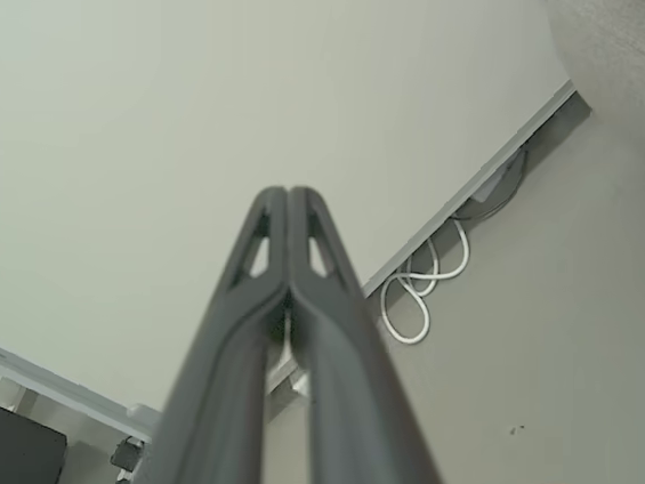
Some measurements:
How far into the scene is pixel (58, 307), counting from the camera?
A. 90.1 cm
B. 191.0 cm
A.

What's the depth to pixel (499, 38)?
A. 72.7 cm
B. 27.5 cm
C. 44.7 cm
A.

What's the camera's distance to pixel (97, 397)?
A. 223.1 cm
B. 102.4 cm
B.

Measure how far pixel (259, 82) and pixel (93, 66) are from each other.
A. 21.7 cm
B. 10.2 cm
A.

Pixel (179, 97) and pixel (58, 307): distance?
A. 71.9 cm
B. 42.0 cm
B.

